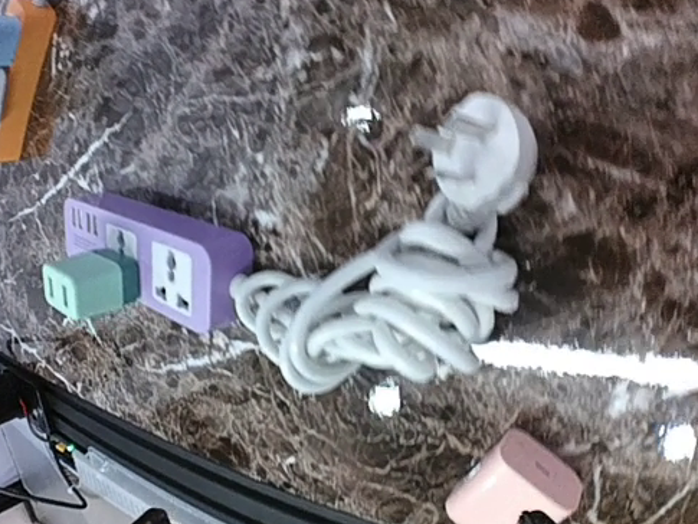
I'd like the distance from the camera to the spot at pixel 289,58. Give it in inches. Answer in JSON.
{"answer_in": 8.6}
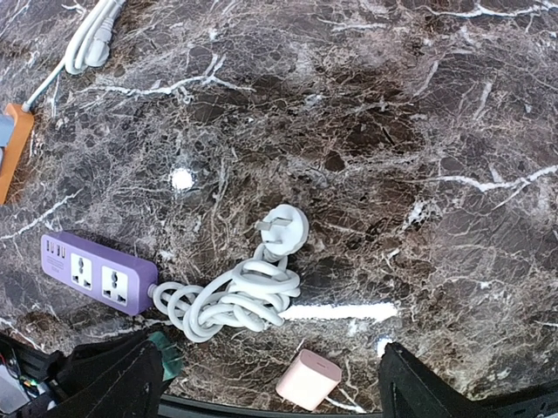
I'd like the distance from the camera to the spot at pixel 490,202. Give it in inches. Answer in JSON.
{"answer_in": 8.1}
